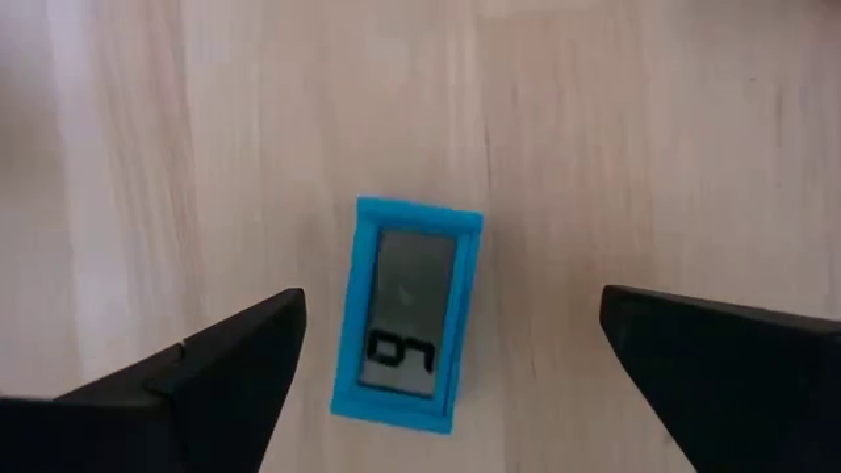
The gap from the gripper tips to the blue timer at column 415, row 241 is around 1.0 inches.
